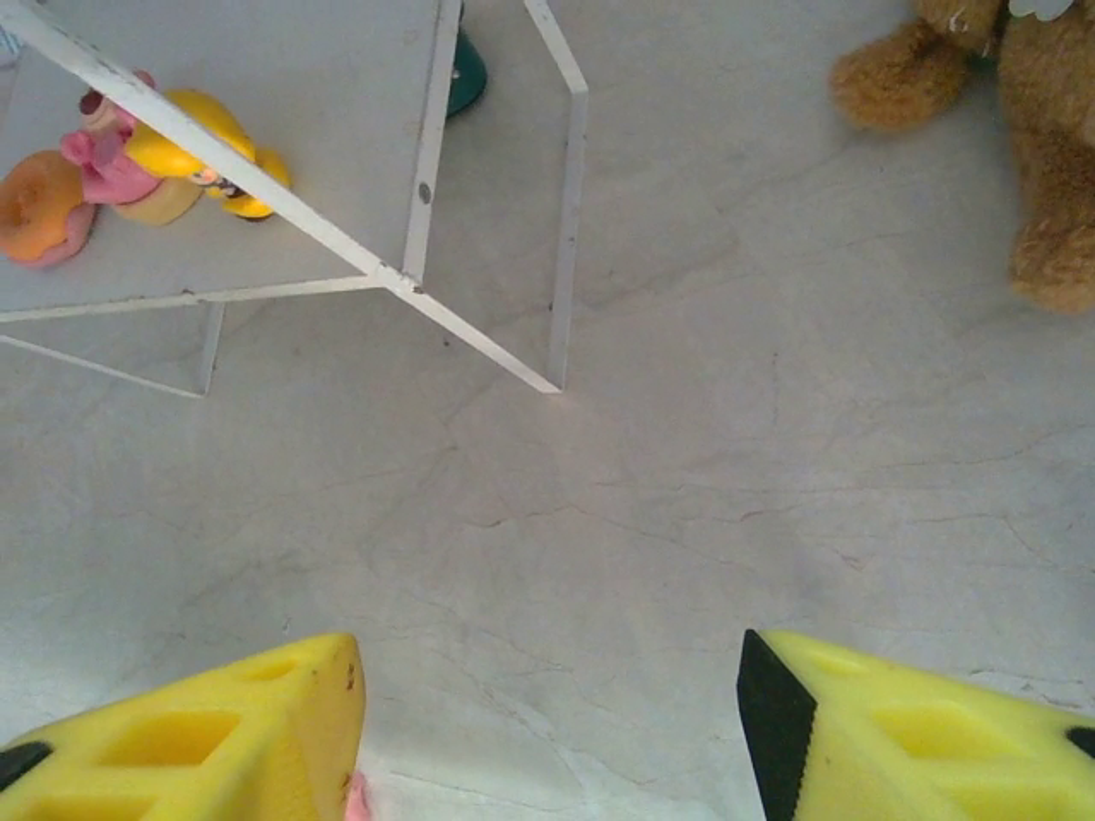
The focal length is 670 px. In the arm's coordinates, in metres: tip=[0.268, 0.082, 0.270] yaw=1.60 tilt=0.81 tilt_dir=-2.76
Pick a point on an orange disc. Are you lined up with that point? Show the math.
Orange disc: at (38, 207)
Where the gripper would land if lowered straight down: (730, 626)
Offset right in the image: about -0.282 m
Offset up in the image: about 0.191 m
Image right, in the arm's axes = (cos(yaw), sin(yaw)) = (cos(1.60), sin(1.60)) = (-0.029, 1.000)
Image up, in the arm's axes = (-sin(yaw), cos(yaw)) = (-1.000, -0.029)
Move = offset right * image right + offset up * image up = -0.282 * (-0.029, 1.000) + 0.191 * (-1.000, -0.029) = (-0.183, -0.288) m
Target = tip + move = (0.268, 0.082) + (-0.183, -0.288) = (0.085, -0.206) m
Length of the move = sqrt((-0.183)^2 + (-0.288)^2) = 0.341 m
Lined up (within 0.02 m)? 0.341 >= 0.02, so no
